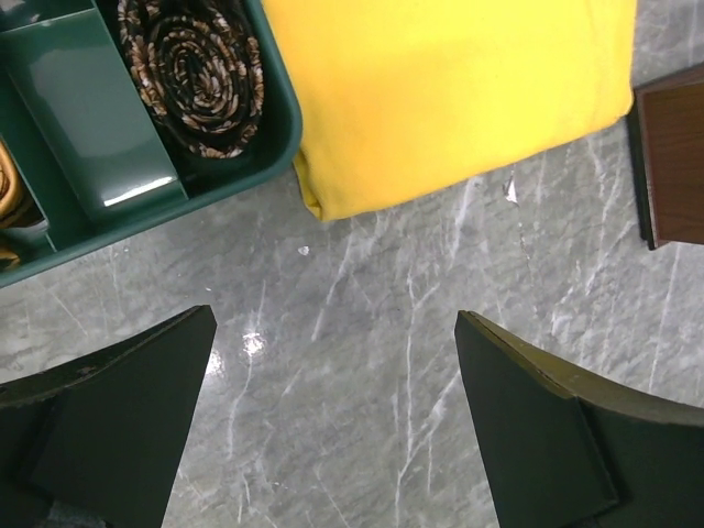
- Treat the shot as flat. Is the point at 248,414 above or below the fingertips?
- below
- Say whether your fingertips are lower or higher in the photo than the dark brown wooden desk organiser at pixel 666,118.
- lower
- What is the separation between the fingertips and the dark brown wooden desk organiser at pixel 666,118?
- approximately 0.351 meters
